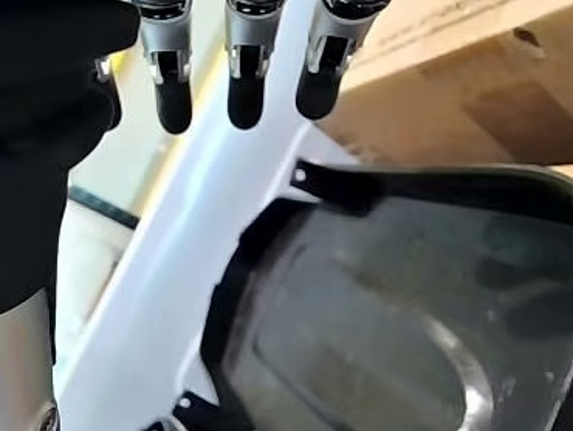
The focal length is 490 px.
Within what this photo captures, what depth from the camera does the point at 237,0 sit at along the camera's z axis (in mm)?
131

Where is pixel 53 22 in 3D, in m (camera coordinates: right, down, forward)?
(-0.024, -0.020, 0.047)

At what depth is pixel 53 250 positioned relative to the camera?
6.7 cm

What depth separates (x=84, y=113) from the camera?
60 mm

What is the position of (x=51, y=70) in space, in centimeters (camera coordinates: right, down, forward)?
(-2.6, -1.6, 5.0)

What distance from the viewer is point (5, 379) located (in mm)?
71

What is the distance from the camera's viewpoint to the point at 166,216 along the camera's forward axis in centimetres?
34.8

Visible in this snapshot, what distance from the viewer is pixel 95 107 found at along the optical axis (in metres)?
0.062

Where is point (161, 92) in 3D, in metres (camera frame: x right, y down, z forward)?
(-0.043, -0.043, 0.166)

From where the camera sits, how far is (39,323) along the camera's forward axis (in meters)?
0.072

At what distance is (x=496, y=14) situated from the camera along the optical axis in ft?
0.615

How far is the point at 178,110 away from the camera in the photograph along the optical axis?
172 millimetres
